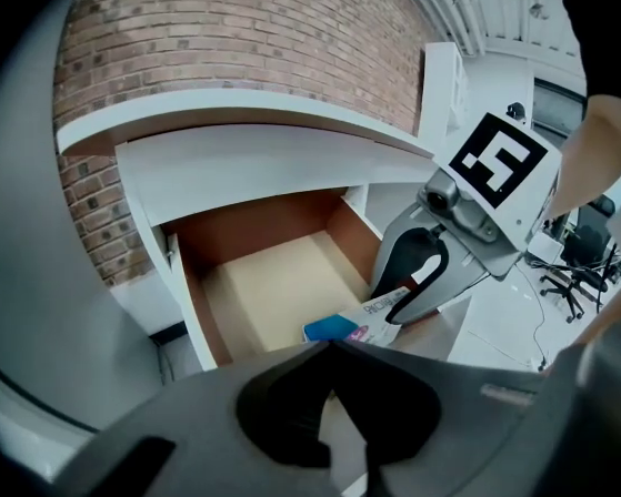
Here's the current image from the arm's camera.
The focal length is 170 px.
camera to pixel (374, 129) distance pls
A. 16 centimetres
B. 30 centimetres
A
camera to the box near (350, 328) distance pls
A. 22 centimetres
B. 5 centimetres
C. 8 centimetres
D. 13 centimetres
D
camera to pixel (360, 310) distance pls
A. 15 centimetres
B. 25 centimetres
A
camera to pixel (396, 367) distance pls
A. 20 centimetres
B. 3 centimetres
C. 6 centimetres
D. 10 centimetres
C
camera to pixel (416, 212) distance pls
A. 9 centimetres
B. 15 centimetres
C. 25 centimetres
B
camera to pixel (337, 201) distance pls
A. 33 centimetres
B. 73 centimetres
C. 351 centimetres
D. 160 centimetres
A
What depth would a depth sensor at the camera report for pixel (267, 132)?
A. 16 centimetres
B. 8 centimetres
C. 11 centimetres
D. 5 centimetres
A
